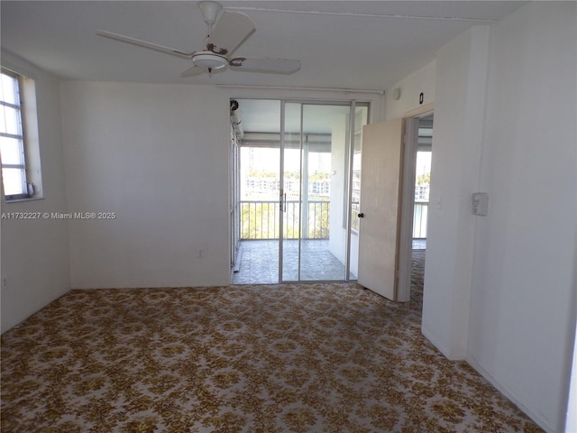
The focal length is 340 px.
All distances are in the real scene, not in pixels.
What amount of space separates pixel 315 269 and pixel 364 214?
1059mm

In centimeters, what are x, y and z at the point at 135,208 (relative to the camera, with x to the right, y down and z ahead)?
(-197, -10, 434)

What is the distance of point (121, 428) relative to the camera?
197 cm

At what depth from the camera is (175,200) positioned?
173 inches

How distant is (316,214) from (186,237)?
1.80 metres

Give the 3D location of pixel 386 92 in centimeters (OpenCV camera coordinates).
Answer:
(127, -162, 440)

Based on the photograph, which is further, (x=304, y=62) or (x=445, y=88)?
(x=304, y=62)

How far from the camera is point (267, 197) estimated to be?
24.3 feet

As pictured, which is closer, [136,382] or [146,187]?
[136,382]

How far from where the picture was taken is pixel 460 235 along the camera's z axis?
8.68 feet

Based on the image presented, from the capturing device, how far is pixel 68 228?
427 centimetres

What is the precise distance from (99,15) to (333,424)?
3167 millimetres

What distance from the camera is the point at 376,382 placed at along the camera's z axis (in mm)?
2455

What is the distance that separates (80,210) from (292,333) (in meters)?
3.12

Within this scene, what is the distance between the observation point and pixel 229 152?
4.44 m

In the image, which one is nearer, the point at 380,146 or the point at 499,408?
the point at 499,408

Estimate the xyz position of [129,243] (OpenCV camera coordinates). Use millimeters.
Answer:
(-2062, 345, 4375)

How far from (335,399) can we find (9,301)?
3107 mm

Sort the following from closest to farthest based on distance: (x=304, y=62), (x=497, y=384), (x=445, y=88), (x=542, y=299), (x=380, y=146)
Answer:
(x=542, y=299), (x=497, y=384), (x=445, y=88), (x=304, y=62), (x=380, y=146)

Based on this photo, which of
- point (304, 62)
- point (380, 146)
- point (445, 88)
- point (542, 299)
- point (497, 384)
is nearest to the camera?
point (542, 299)

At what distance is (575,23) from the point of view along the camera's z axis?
1798 mm

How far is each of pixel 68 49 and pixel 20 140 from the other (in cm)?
120

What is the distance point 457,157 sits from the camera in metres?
2.65
